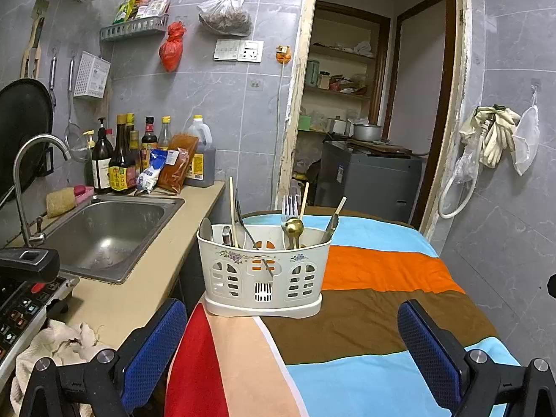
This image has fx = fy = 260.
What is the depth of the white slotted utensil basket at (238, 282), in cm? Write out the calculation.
Real span ~ 17.6 cm
Opposite edges: (202, 270), (324, 272)
Apparent span = sqrt((324 - 202)**2 + (272 - 270)**2) = 122 px
Distance = focal length * real span / apparent span = 260 * 17.6 / 122 = 37.5 cm
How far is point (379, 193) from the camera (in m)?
1.450
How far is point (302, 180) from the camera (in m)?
2.142
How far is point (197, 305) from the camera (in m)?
0.410
